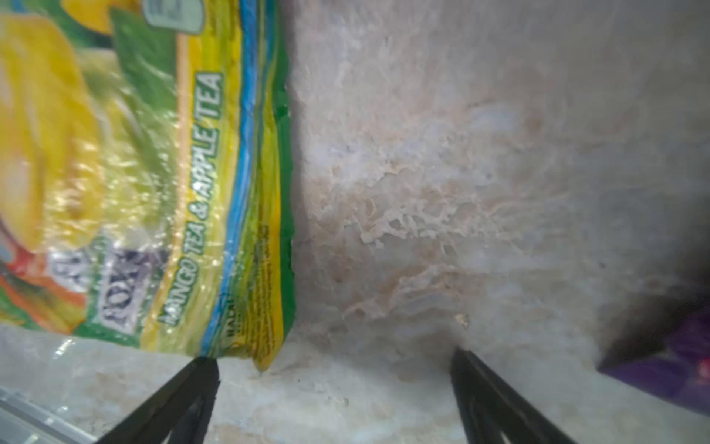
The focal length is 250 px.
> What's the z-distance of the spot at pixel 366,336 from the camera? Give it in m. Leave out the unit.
0.099
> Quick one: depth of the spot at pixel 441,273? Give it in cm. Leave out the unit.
8.9
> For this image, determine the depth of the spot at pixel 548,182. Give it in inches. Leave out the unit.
3.1
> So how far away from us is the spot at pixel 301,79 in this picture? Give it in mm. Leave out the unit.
80
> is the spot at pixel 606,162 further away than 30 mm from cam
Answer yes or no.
Yes
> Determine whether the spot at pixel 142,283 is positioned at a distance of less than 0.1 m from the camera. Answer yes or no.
Yes
